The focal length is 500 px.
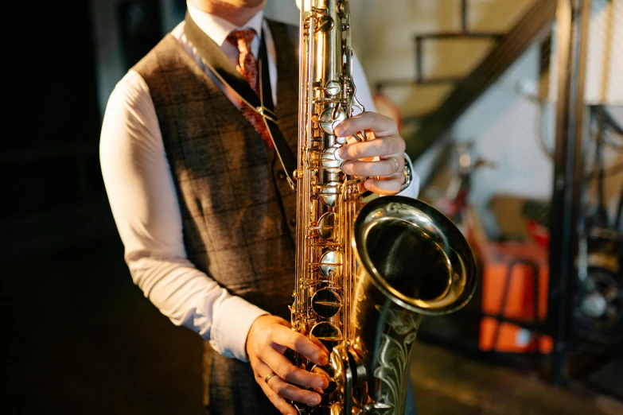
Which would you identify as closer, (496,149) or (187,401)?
(187,401)

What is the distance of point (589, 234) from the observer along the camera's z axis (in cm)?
290

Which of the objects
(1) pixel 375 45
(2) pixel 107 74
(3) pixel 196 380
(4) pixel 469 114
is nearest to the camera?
(3) pixel 196 380

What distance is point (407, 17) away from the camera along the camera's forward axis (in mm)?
4426

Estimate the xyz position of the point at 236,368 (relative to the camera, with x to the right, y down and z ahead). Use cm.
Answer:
(-21, 45, 138)

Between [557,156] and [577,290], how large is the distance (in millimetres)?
800

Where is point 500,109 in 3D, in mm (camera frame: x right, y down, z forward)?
(1408, -730, 3725)

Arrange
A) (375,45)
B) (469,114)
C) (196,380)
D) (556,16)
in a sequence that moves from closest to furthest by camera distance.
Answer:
(556,16) < (196,380) < (469,114) < (375,45)

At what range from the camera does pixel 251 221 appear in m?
1.33

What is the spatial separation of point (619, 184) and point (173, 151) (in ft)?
9.57

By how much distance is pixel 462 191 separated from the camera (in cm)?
358

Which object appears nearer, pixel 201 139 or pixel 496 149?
pixel 201 139

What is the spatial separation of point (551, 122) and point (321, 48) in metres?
2.78

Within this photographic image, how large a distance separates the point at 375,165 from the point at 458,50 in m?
3.36

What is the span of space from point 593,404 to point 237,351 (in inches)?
96.4

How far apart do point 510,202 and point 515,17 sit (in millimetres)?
1376

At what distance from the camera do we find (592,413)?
8.93ft

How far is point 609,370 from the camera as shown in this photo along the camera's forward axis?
10.0 feet

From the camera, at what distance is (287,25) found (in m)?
1.52

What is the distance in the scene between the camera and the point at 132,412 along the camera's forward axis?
114 inches

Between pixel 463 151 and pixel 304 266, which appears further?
pixel 463 151

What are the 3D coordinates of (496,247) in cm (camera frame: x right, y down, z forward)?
(124, 27, 335)

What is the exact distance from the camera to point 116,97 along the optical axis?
124 cm
